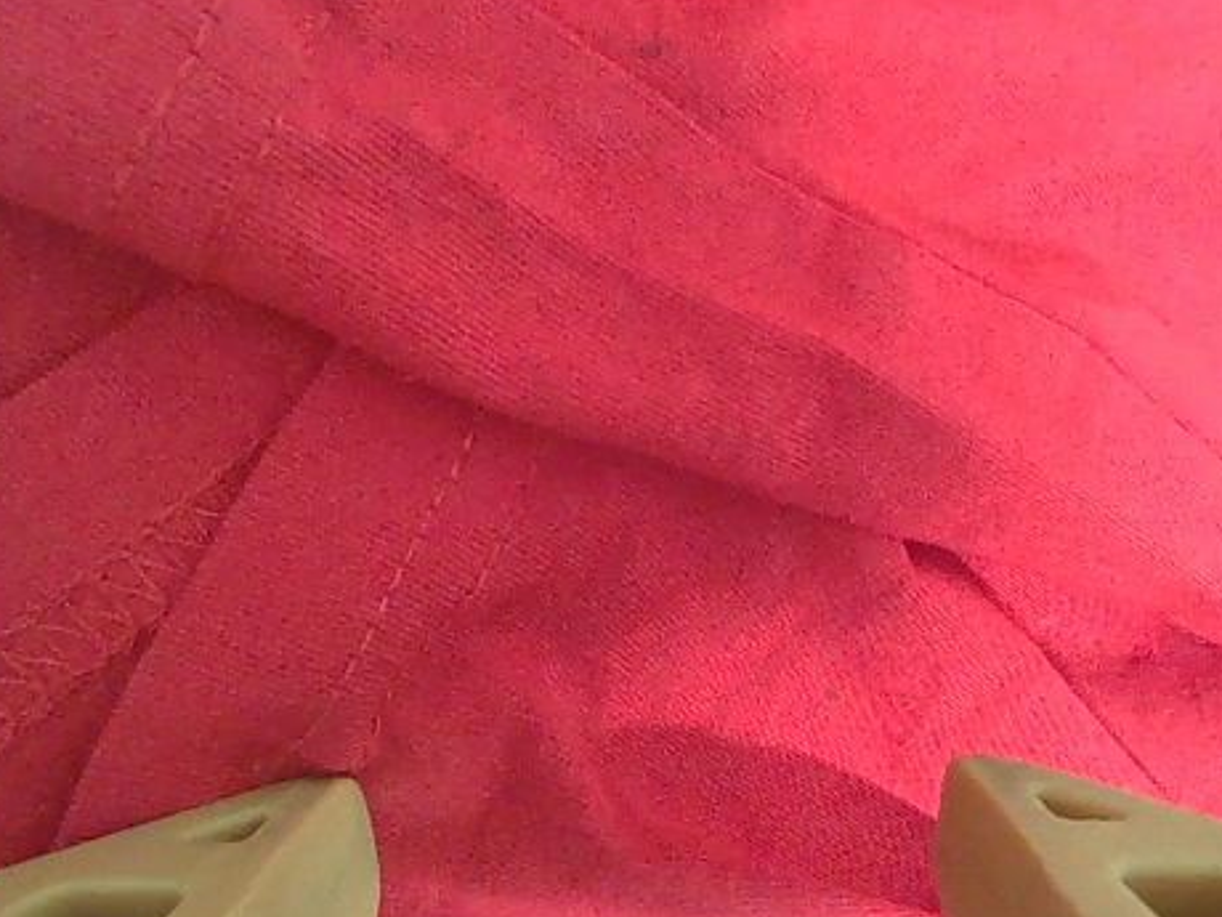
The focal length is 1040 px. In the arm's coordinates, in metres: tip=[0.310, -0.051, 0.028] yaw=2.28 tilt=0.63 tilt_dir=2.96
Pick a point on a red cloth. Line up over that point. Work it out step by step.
Red cloth: at (792, 304)
Going straight down, the gripper lands at: (620, 793)
Error right in the image ≈ 0.014 m
Error up in the image ≈ 0.046 m
Image right, in the arm's axes = (cos(yaw), sin(yaw)) = (cos(2.28), sin(2.28)) = (-0.651, 0.759)
Image up, in the arm's axes = (-sin(yaw), cos(yaw)) = (-0.759, -0.651)
Move = error right · image right + error up · image up = 0.014 · (-0.651, 0.759) + 0.046 · (-0.759, -0.651) = (-0.044, -0.019) m
Target = tip + move = (0.310, -0.051) + (-0.044, -0.019) = (0.266, -0.070) m
Length of the move = √((-0.044)² + (-0.019)²) = 0.048 m
Lined up to begin with (within 0.02 m)? 0.048 ≥ 0.02, so no
